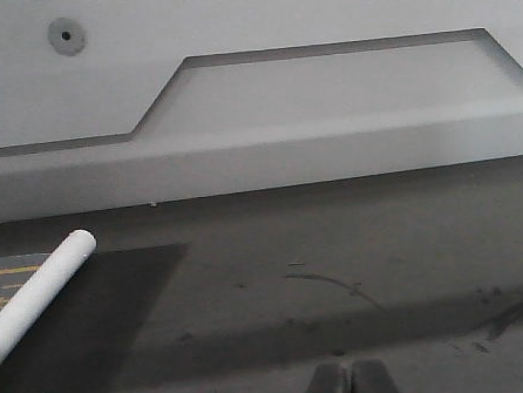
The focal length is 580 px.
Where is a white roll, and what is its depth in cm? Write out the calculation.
Position in the image: (18, 316)
Endpoints: (19, 291), (42, 310)
Size in pixels = √((42 - 19)² + (310 - 291)²) = 30 px
Real size ≈ 3.0 cm
Depth = focal length × real size / size in pixels = 580 × 3.0 / 30 = 58.0 cm
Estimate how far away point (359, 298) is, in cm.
60.2
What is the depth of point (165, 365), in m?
0.509
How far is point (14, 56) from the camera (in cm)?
87.4
